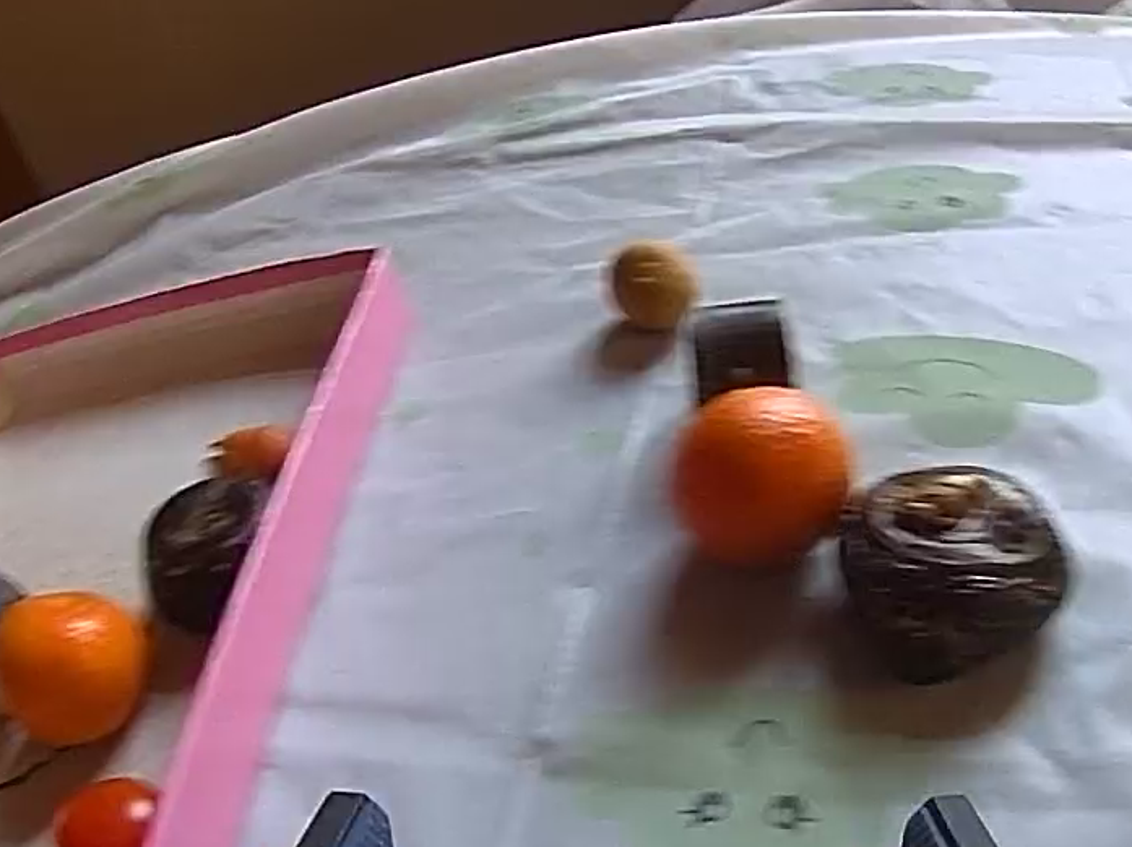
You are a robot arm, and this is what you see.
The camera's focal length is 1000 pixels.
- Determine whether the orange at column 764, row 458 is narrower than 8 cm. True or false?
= true
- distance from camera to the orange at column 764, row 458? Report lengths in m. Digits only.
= 0.197
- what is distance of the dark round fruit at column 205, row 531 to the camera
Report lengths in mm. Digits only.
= 228
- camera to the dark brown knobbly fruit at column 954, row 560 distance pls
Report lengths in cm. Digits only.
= 17.9
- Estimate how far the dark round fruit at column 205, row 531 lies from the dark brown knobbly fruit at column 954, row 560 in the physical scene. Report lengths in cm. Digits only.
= 17.2
